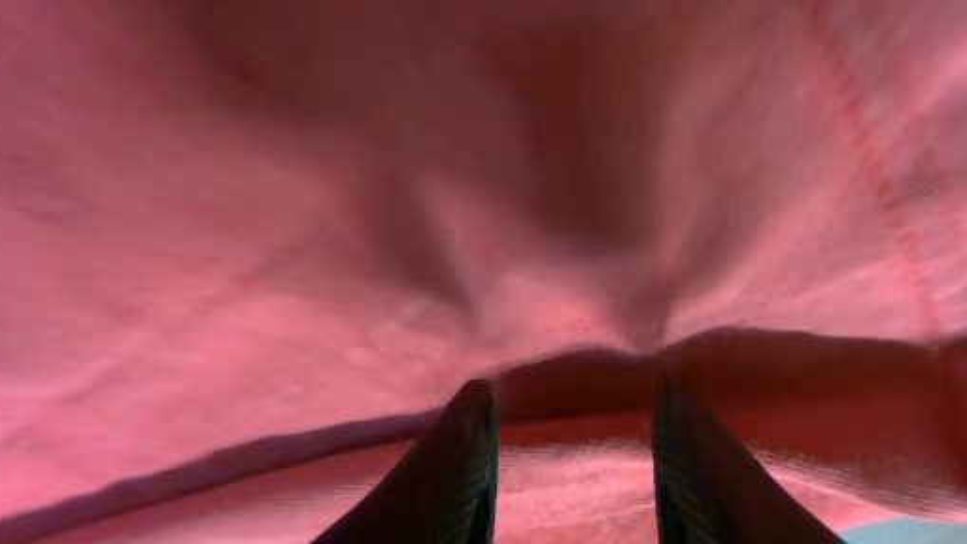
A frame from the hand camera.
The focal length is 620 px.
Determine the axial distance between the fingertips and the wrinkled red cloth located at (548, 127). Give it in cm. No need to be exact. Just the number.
1
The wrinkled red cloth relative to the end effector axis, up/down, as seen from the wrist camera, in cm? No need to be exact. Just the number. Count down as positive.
-5
